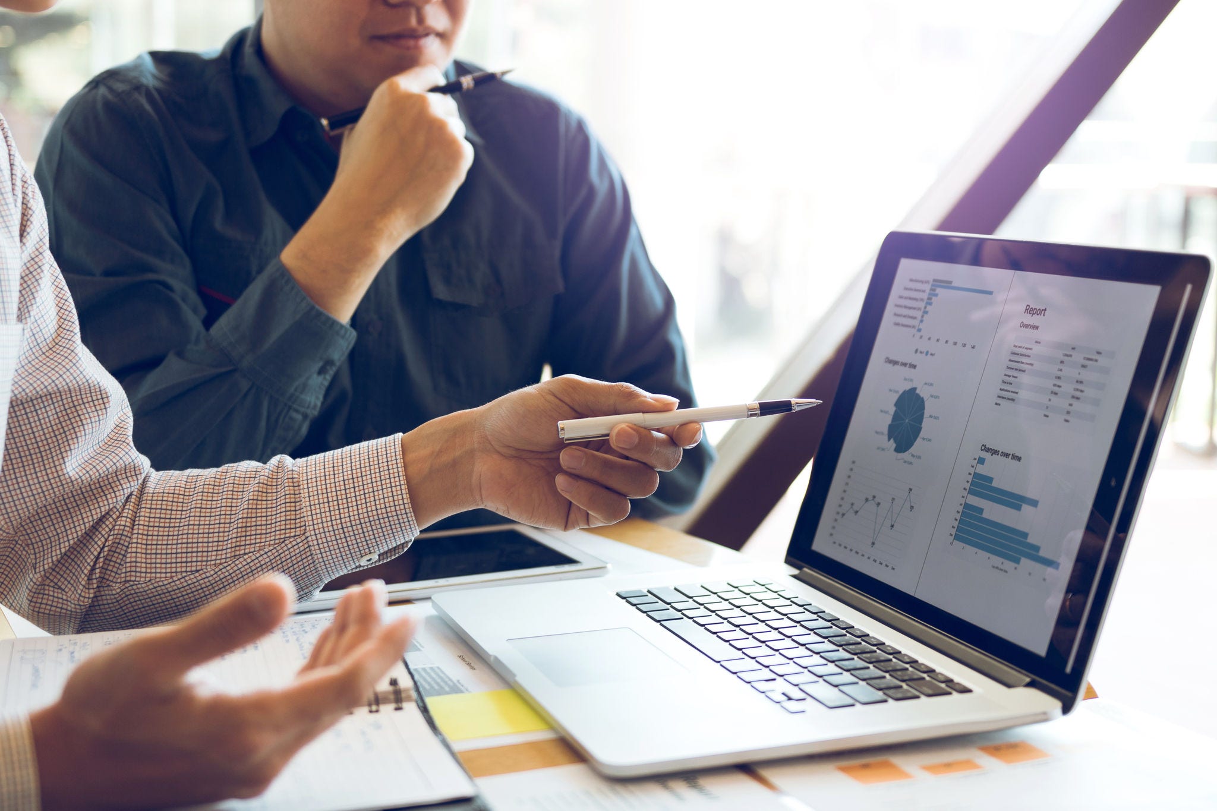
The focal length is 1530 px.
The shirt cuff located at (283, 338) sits one hundred eight centimetres from the camera.
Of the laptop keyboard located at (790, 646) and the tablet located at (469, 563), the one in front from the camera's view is the laptop keyboard.
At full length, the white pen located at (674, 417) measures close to fourteen centimetres.
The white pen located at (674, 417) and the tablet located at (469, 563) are twenty-two centimetres apart.
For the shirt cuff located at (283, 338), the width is nine centimetres.
